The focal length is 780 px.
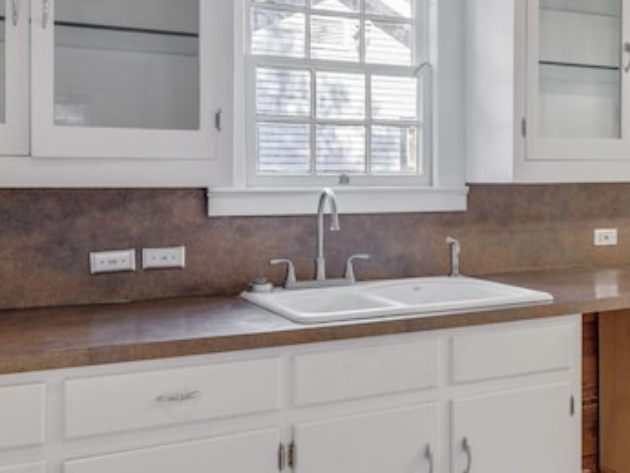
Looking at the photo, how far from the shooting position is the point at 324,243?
2.64m

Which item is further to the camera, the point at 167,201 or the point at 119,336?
the point at 167,201

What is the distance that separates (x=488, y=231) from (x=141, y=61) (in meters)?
1.43

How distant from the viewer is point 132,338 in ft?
5.98

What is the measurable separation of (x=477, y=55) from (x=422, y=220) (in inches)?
25.5

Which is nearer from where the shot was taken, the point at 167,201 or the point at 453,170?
the point at 167,201

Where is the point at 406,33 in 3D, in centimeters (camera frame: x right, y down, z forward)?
(35, -77, 289)

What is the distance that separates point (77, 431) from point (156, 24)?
3.61 feet

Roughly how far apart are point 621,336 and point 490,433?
1077 mm

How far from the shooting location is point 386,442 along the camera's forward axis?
2.02 metres

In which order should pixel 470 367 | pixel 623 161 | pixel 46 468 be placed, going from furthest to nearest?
1. pixel 623 161
2. pixel 470 367
3. pixel 46 468

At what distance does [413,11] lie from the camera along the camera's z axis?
2.88 meters

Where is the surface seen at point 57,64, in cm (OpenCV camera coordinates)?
(-66, -45, 207)

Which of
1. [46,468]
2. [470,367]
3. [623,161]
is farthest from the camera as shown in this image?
[623,161]

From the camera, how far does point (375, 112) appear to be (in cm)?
284

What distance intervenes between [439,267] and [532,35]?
0.89 meters

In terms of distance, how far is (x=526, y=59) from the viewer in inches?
103

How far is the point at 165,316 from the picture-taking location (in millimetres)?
2111

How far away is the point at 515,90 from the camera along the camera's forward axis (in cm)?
261

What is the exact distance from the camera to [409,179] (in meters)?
2.89

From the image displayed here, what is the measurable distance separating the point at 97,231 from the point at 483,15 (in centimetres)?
153

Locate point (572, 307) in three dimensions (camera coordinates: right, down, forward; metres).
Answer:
(0.75, 0.21, 2.22)

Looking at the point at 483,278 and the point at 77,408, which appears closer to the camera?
the point at 77,408
